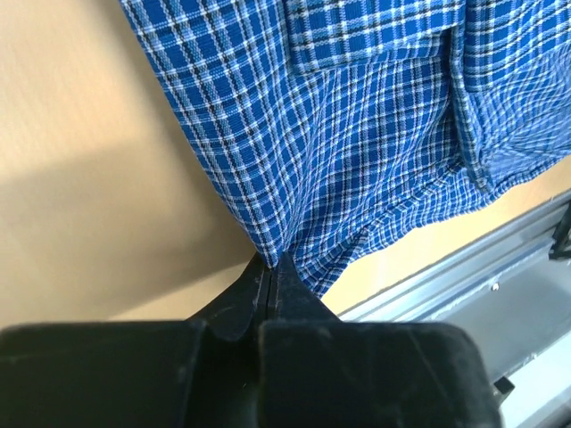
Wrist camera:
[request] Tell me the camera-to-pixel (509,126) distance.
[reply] 0.17 m.
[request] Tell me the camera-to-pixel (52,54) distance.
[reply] 0.08 m.
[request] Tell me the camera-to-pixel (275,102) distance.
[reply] 0.10 m.
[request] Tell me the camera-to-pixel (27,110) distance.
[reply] 0.08 m.
